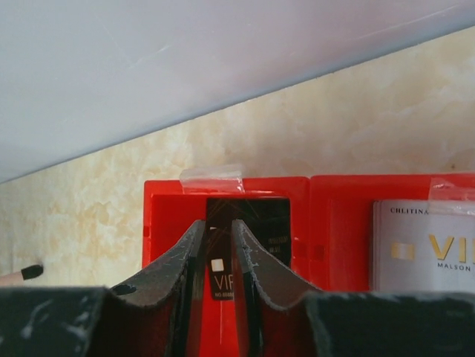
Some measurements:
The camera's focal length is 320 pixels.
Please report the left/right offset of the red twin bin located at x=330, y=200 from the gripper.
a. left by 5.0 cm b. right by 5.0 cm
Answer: b
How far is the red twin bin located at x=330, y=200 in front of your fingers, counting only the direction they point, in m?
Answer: 0.005 m.
